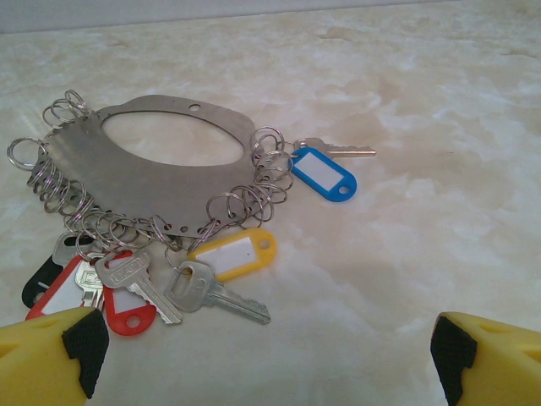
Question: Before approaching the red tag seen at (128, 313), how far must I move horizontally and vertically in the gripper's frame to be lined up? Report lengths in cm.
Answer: Left by 6.6 cm / down by 4.3 cm

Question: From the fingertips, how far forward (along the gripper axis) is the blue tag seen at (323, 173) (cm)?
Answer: About 12.5 cm

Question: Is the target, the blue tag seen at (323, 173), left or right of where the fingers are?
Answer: Right

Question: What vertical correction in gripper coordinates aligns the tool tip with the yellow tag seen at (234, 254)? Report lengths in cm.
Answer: Down by 2.8 cm

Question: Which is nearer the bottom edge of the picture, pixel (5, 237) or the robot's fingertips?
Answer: The robot's fingertips

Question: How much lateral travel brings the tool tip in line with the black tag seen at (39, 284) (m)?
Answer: Left by 0.117 m

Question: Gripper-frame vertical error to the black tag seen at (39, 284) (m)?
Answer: Down by 0.039 m

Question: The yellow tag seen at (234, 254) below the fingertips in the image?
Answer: Nope

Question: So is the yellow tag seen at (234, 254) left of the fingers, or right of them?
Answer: Left

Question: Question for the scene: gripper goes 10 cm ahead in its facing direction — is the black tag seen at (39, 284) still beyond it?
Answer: Nope

